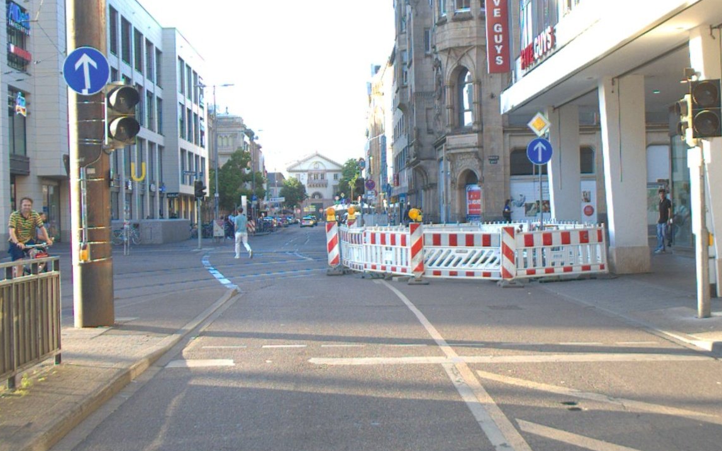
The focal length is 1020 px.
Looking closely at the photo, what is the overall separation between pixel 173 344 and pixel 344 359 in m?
2.36

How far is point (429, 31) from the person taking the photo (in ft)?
206

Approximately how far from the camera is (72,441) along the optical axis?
6947 millimetres

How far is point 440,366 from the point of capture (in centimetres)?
997

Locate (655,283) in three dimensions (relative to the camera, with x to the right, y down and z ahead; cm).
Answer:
(555, 104, 1917)

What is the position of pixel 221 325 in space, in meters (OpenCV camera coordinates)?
(-1.88, 1.28, 13.67)

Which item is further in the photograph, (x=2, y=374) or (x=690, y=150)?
(x=690, y=150)

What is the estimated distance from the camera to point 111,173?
224ft

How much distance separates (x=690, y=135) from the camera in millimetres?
13742

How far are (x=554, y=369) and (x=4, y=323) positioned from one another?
5068 mm

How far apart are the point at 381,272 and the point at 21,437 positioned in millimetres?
17165

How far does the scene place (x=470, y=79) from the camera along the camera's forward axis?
168 ft

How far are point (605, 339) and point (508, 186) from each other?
131 feet

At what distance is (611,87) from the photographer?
21.9m

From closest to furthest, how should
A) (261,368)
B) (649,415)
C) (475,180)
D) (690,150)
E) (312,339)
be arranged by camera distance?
1. (649,415)
2. (261,368)
3. (312,339)
4. (690,150)
5. (475,180)

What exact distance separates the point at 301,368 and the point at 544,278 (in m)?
12.7

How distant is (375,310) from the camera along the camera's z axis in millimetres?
15661

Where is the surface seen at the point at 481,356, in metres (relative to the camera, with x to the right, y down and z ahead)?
(1.27, 1.31, 10.67)

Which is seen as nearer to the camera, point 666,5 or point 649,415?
point 649,415

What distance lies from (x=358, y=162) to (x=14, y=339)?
40.3 metres

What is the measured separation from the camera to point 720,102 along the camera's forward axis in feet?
44.1

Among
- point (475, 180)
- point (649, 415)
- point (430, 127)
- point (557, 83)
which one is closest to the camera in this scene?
point (649, 415)

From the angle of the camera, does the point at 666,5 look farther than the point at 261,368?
Yes
